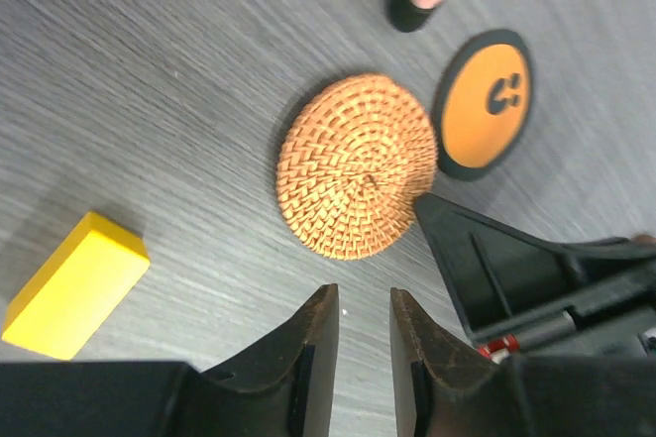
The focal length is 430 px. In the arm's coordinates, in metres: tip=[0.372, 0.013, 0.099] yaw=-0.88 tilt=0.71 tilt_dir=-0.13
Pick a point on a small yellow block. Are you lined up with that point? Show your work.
Small yellow block: pixel (76, 289)
Where the gripper would land if lowered straight down: (271, 217)
Offset right in the image ≈ -0.086 m
Offset up in the image ≈ -0.005 m
Image right, in the arm's axes = (cos(yaw), sin(yaw)) = (cos(-0.88), sin(-0.88)) = (0.637, -0.771)
Image up, in the arm's axes = (-sin(yaw), cos(yaw)) = (0.771, 0.637)
Move = offset right × image right + offset up × image up = -0.086 × (0.637, -0.771) + (-0.005) × (0.771, 0.637) = (-0.059, 0.063) m
Target = tip + move = (0.372, 0.013) + (-0.059, 0.063) = (0.313, 0.076) m
Length of the move = √((-0.059)² + 0.063²) = 0.086 m
Lined up (within 0.02 m)? 0.086 ≥ 0.02, so no
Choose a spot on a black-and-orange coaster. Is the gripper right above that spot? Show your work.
Black-and-orange coaster: pixel (485, 91)
Where the gripper would land if lowered straight down: (271, 217)
Offset right in the image ≈ 0.136 m
Offset up in the image ≈ 0.055 m
Image right, in the arm's axes = (cos(yaw), sin(yaw)) = (cos(-0.88), sin(-0.88)) = (0.637, -0.771)
Image up, in the arm's axes = (-sin(yaw), cos(yaw)) = (0.771, 0.637)
Move = offset right × image right + offset up × image up = 0.136 × (0.637, -0.771) + 0.055 × (0.771, 0.637) = (0.129, -0.070) m
Target = tip + move = (0.372, 0.013) + (0.129, -0.070) = (0.501, -0.057) m
Length of the move = √(0.129² + (-0.070)²) = 0.147 m
Lined up (within 0.02 m)? 0.147 ≥ 0.02, so no
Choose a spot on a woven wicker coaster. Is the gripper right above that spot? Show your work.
Woven wicker coaster: pixel (359, 148)
Where the gripper would land if lowered straight down: (271, 217)
Offset right in the image ≈ 0.046 m
Offset up in the image ≈ 0.031 m
Image right, in the arm's axes = (cos(yaw), sin(yaw)) = (cos(-0.88), sin(-0.88)) = (0.637, -0.771)
Image up, in the arm's axes = (-sin(yaw), cos(yaw)) = (0.771, 0.637)
Move = offset right × image right + offset up × image up = 0.046 × (0.637, -0.771) + 0.031 × (0.771, 0.637) = (0.053, -0.016) m
Target = tip + move = (0.372, 0.013) + (0.053, -0.016) = (0.425, -0.003) m
Length of the move = √(0.053² + (-0.016)²) = 0.055 m
Lined up (within 0.02 m)? 0.055 ≥ 0.02, so no
